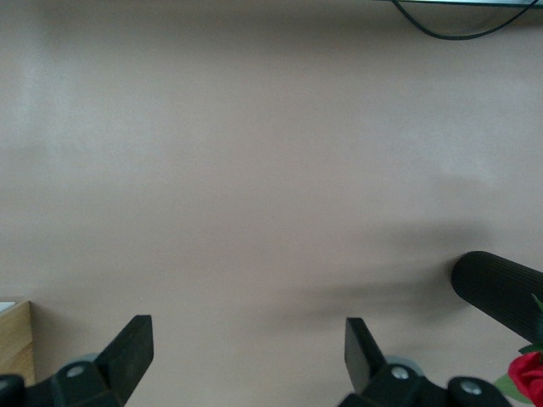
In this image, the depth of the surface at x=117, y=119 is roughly 538 mm.
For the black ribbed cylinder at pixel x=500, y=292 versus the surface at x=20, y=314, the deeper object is the surface at x=20, y=314.
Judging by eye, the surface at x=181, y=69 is 534 mm from the camera.
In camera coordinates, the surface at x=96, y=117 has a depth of 536 mm.
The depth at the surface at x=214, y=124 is 546 mm.
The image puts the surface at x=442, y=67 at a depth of 552 mm.
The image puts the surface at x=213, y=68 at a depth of 536 mm.
